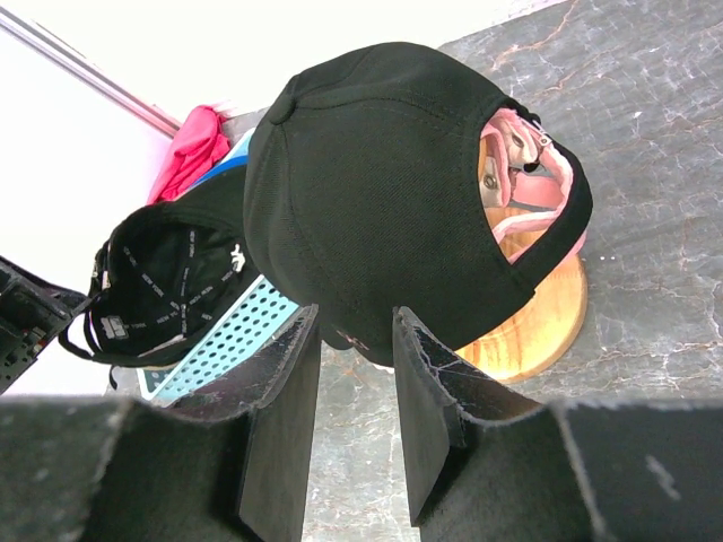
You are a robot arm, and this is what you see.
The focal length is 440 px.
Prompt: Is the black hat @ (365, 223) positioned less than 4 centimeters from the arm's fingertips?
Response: no

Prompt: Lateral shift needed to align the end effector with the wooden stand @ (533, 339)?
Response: right 13.3 centimeters

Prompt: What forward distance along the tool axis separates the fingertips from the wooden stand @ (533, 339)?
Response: 8.9 centimeters

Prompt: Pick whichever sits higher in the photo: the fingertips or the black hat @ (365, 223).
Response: the black hat @ (365, 223)

